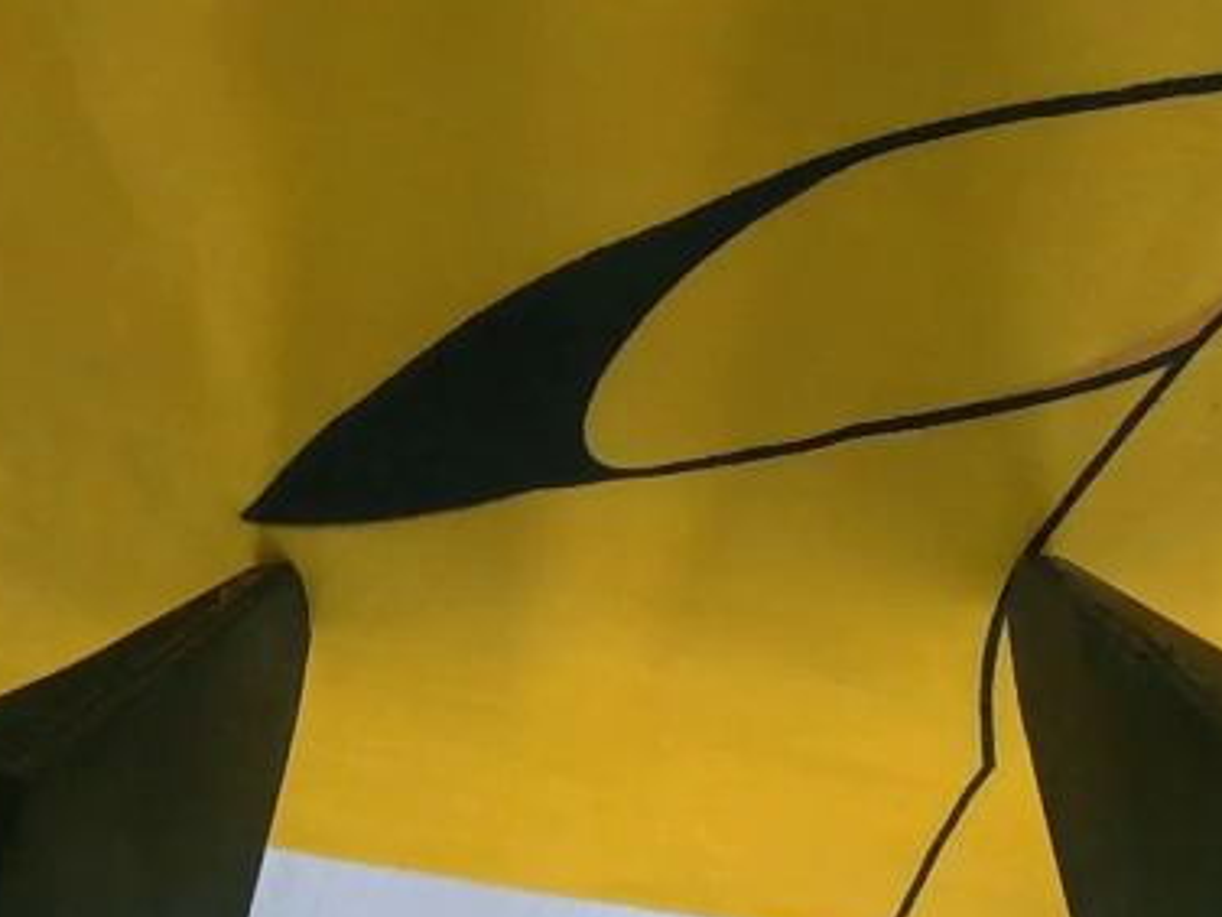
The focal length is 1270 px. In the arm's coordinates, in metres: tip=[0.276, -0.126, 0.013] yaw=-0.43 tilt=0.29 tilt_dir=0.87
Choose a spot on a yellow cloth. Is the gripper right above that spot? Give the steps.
Yellow cloth: at (112, 40)
Spot straight below the gripper: (651, 595)
Error right in the image ~ -0.045 m
Error up in the image ~ 0.067 m
Image right, in the arm's axes = (cos(yaw), sin(yaw)) = (cos(-0.43), sin(-0.43)) = (0.909, -0.417)
Image up, in the arm's axes = (-sin(yaw), cos(yaw)) = (0.417, 0.909)
Move = error right * image right + error up * image up = -0.045 * (0.909, -0.417) + 0.067 * (0.417, 0.909) = (-0.013, 0.080) m
New position = tip + move = (0.276, -0.126) + (-0.013, 0.080) = (0.263, -0.046) m
Length of the move = sqrt((-0.013)**2 + 0.080**2) = 0.081 m
Lined up (within 0.02 m)? 0.081 >= 0.02, so no
